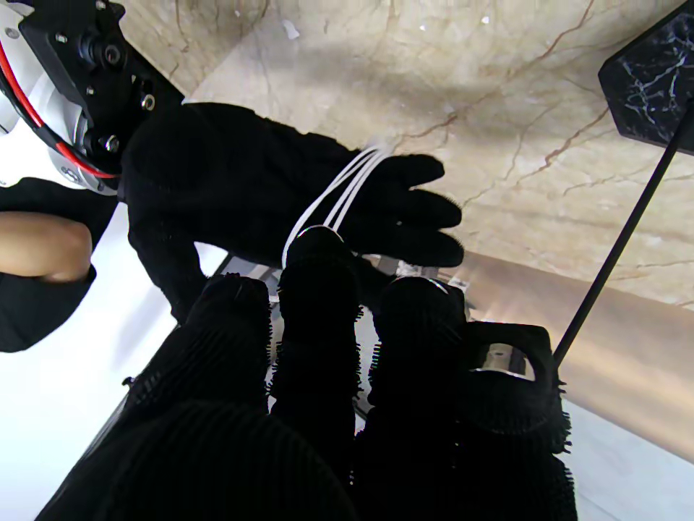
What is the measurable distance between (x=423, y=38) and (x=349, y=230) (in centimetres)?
18.9

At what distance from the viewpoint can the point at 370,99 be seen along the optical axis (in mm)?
423

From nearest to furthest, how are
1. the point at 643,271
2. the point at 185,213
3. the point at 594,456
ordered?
the point at 185,213 → the point at 643,271 → the point at 594,456

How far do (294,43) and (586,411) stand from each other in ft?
1.710

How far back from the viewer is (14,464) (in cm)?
93.0

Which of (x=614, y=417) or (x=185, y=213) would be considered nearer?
(x=185, y=213)

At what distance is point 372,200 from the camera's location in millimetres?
224

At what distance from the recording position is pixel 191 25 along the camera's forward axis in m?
0.494

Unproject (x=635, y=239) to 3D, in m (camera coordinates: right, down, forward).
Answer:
(0.257, -0.018, 0.381)

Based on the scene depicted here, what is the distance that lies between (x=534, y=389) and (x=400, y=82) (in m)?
0.345

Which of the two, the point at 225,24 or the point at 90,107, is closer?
the point at 90,107

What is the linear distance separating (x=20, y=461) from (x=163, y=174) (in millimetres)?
1224

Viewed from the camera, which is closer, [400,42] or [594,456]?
[400,42]

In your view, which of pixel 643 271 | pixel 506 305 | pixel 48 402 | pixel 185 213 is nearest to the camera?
pixel 185 213

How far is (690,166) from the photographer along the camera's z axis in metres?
0.285

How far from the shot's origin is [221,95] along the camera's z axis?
2.090 ft

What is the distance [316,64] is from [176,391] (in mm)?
419

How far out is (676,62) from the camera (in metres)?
0.217

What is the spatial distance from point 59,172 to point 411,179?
211 mm

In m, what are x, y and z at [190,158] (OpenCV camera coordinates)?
(-0.080, -0.052, 0.197)

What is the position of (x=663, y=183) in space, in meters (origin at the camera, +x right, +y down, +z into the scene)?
(0.227, -0.055, 0.309)

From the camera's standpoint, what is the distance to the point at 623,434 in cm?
44.9

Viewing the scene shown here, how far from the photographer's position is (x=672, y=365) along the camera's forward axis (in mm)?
453
